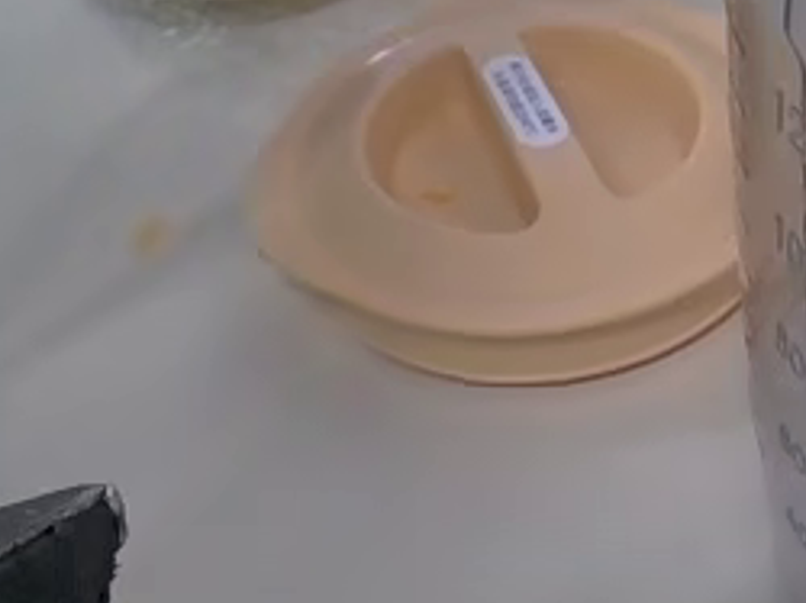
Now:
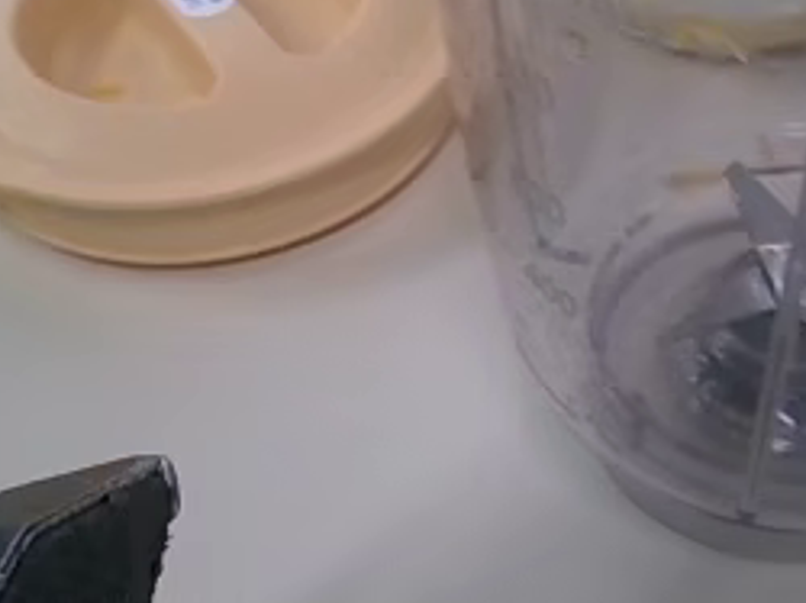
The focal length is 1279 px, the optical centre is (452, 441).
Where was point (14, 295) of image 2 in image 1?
[320, 386]
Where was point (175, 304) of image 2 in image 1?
[460, 424]
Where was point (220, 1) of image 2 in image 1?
[556, 132]
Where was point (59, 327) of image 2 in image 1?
[353, 426]
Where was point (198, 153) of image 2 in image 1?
[507, 282]
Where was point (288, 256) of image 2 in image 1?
[575, 393]
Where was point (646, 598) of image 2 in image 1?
out of view
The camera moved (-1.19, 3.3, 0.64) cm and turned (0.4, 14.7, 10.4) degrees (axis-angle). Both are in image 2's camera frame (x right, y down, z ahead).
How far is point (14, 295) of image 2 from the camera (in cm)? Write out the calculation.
Match in image 1: (320, 386)
Lens distortion: small
Corrected for the turn = (320, 386) rotated by (-0.4, -14.7, -10.4) degrees = (-34, 449)
Parallax in y = 449 - 295 = 154 px
Pixels from centre = 449 - 441 = 8 px
Depth = (focal length × move down - pixels from centre × move ahead) / parallax = (1279 × 3.3 - 8 × 0.64) / 154 = (4220.7 - 5.12) / 154 = 4215.58 / 154 = 27.4 cm
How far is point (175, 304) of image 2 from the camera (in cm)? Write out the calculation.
Match in image 1: (460, 424)
Lens distortion: small
Corrected for the turn = (460, 424) rotated by (-0.4, -14.7, -10.4) degrees = (124, 462)
Parallax in y = 462 - 304 = 158 px
Pixels from centre = 462 - 441 = 21 px
Depth = (focal length × move down - pixels from centre × move ahead) / parallax = (1279 × 3.3 - 21 × 0.64) / 158 = (4220.7 - 13.44) / 158 = 4207.26 / 158 = 26.6 cm
